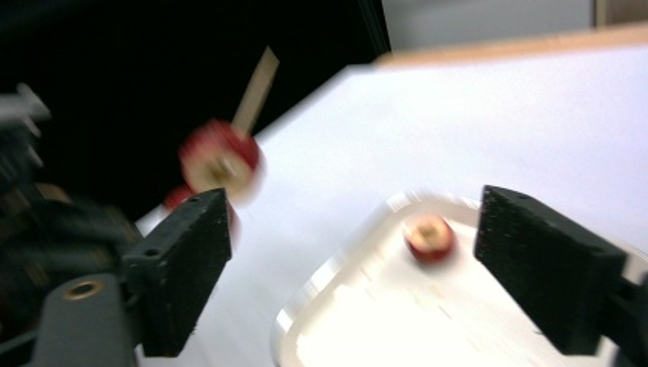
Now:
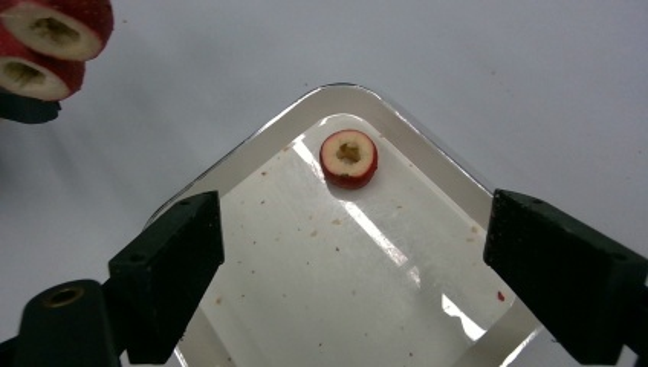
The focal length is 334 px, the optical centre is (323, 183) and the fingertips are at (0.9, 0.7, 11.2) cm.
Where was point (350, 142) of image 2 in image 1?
[427, 226]
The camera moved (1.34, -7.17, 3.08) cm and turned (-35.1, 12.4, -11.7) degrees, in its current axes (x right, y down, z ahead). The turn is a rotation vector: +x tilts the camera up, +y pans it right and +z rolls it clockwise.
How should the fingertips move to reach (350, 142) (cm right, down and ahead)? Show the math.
Same point in image 1: (427, 226)
Lens distortion: small
Without the rotation = (427, 226) rotated by (35.1, -12.4, 11.7) degrees = (367, 26)
Shift in y = 26 - 142 = -116 px
Pixels from centre = 26 - 183 = -157 px
Depth = (focal length · move down - pixels from centre · move ahead) / shift = (334 · (-7.17) - (-157) · 3.08) / (-116) = (-2394.78 - (-483.56)) / (-116) = -1911.22 / (-116) = 16.5 cm
Right of the camera = (x - centre x) · depth / focal length = (350 - 323) · 16.5 / 334 = 1.3 cm
Down from the camera = (y - centre y) · depth / focal length = (142 - 183) · 16.5 / 334 = -2.0 cm
Offset = (right, down, depth) - fingertips = (1.3, -2.0, 16.5) - (0.9, 0.7, 11.2) = (0.4, -2.7, 5.3) cm
Between the fingers? no
